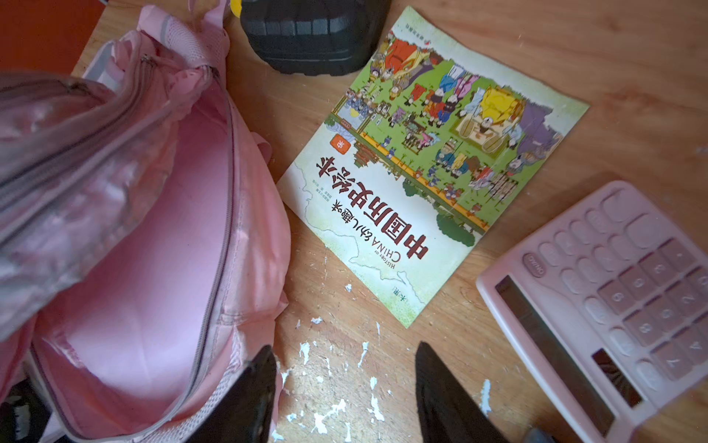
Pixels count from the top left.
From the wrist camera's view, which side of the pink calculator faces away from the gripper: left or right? Right.
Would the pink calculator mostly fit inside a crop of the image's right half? Yes.
